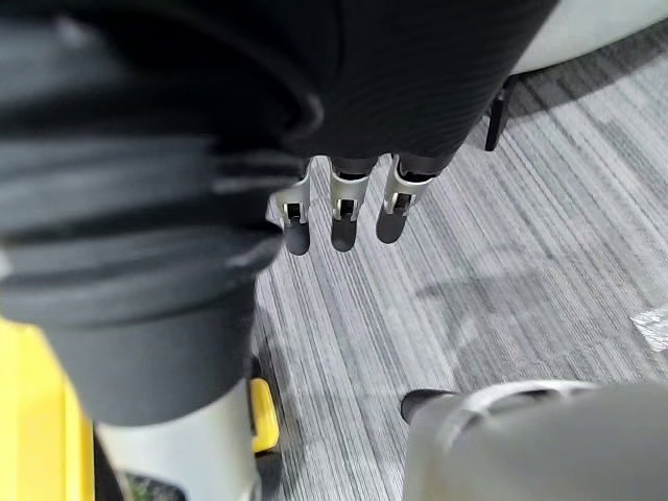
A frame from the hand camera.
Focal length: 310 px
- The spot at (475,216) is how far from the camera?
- I'd say 60.0 cm.
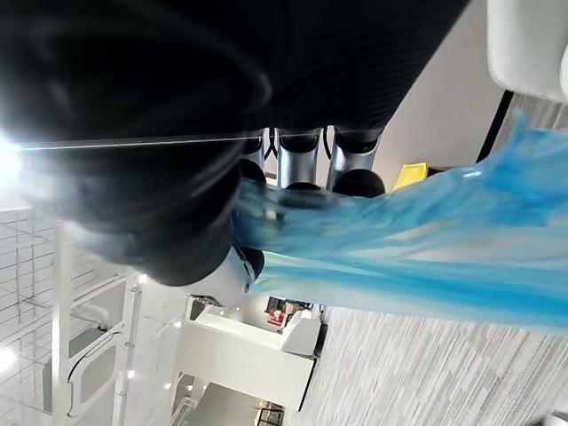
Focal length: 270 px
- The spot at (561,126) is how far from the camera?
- I'd say 98.4 cm.
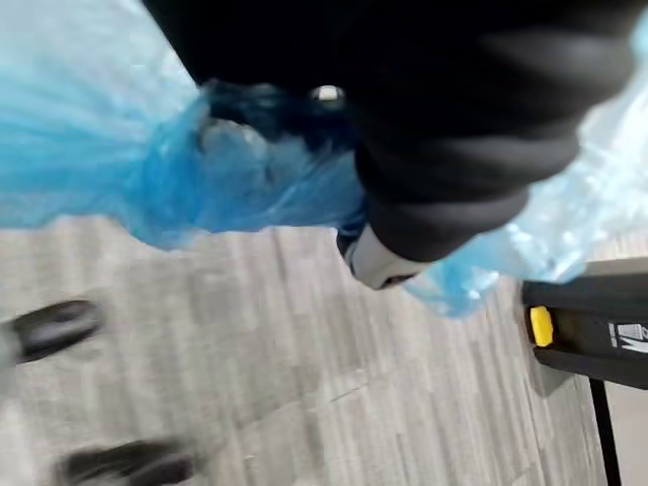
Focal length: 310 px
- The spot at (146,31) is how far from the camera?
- I'd say 7.0 cm.
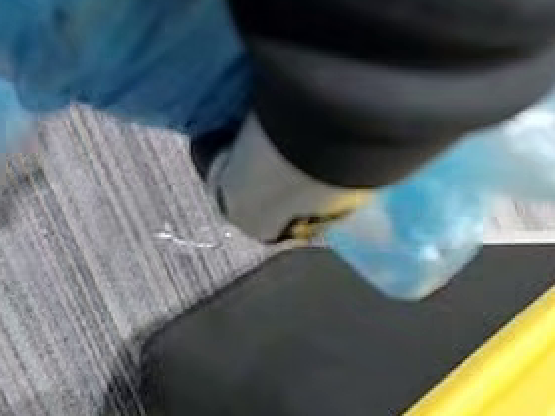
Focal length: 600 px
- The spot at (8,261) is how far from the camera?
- I'd say 56.7 cm.
